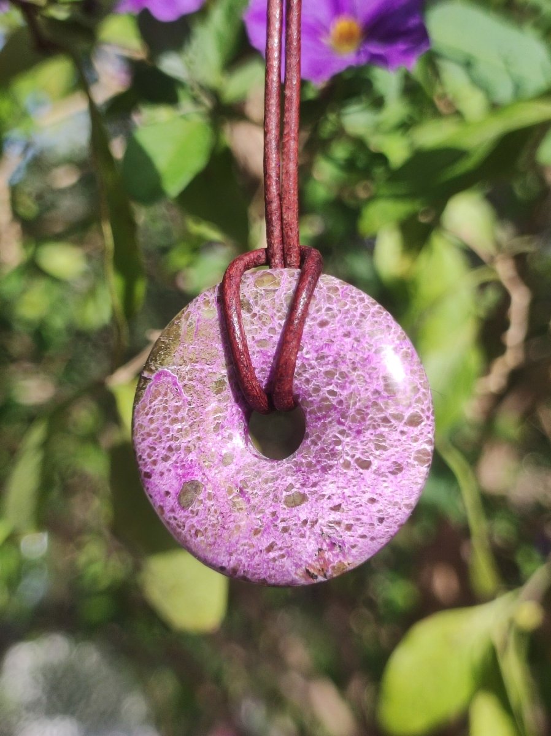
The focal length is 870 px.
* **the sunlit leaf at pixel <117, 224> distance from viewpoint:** 5.4 inches.
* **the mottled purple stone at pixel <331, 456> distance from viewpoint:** 4.3 inches.
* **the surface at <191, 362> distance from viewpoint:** 4.5 inches.
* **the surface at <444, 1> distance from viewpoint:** 6.0 inches.
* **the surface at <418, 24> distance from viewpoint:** 5.8 inches.
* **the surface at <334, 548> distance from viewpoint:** 4.3 inches.
